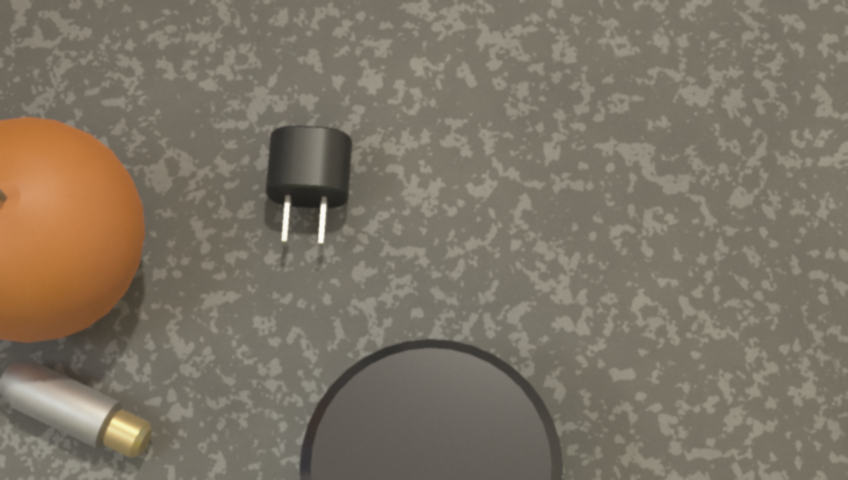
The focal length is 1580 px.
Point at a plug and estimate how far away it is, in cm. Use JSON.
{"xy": [308, 171], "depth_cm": 54.4}
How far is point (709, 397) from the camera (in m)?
0.545
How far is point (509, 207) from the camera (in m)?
0.565
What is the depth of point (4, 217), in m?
0.494
